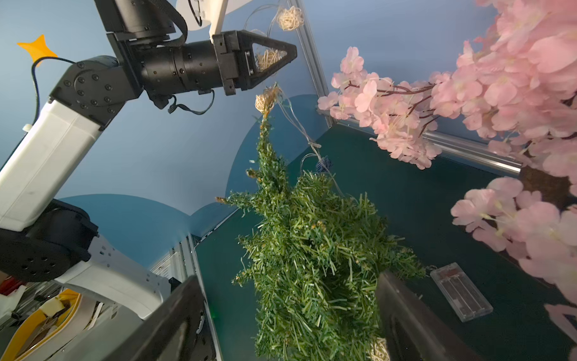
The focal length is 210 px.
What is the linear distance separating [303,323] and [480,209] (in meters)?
0.196

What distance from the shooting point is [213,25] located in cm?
24.6

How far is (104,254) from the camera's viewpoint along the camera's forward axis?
1.342 feet

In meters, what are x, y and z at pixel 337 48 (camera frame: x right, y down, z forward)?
(0.157, -0.397, 0.672)

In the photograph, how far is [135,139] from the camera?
0.605m

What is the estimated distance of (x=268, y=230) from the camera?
0.740ft

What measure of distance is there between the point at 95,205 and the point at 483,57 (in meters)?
0.893

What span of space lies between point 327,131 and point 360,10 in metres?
0.445

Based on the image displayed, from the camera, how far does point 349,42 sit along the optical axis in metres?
0.622

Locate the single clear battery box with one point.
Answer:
[461, 293]

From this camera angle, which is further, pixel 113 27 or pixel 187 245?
pixel 187 245

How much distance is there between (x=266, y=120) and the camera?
19.5 centimetres

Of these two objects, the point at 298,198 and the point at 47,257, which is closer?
the point at 298,198

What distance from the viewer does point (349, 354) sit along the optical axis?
22.6cm

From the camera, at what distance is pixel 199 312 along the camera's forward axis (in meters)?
0.096

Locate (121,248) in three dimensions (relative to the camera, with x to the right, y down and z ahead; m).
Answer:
(-0.561, 0.210, 0.707)

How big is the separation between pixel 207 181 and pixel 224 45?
59.9cm

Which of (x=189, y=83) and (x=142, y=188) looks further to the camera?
(x=142, y=188)
